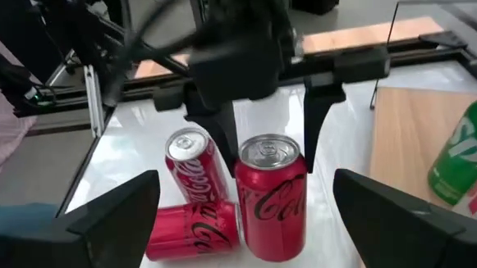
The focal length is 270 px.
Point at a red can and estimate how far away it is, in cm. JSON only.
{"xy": [194, 232], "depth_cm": 31.3}
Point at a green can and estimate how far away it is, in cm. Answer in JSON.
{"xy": [456, 170], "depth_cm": 26.3}
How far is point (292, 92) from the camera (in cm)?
54.3
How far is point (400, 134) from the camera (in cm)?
36.7
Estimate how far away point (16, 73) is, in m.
0.620
